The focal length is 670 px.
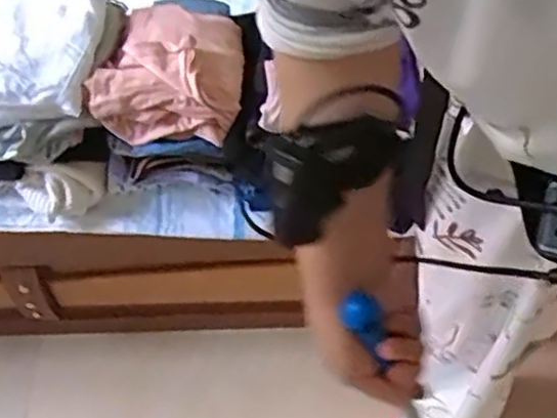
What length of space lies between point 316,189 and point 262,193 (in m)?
0.499

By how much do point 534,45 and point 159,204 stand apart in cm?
75.6

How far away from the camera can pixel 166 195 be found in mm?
976

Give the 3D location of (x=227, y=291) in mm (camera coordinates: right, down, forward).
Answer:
(-91, 141, 1184)

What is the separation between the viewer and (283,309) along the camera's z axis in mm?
1239

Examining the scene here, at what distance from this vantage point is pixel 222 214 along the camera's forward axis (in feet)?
3.229

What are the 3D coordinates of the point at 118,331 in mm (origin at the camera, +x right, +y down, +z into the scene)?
(-309, 232, 1295)

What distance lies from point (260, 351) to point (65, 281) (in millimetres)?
450

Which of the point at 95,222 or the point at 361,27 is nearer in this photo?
the point at 361,27

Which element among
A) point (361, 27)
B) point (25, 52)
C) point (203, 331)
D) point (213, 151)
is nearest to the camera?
point (361, 27)

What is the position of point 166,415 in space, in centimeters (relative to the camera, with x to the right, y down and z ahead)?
(-21.2, 38.0, 128.4)

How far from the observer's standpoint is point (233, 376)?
4.428 feet

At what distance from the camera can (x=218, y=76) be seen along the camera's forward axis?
2.933 ft

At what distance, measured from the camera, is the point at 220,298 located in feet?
3.952

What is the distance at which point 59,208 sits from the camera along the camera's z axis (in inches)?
37.19

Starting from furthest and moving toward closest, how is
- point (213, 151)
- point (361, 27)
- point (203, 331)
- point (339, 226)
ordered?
1. point (203, 331)
2. point (213, 151)
3. point (339, 226)
4. point (361, 27)

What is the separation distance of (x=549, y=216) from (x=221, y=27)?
656 mm

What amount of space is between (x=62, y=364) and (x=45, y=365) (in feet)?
0.105

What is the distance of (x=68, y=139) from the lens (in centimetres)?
89.7

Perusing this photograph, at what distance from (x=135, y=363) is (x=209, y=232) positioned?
0.435 m

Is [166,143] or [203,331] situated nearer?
[166,143]

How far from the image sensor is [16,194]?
0.963m
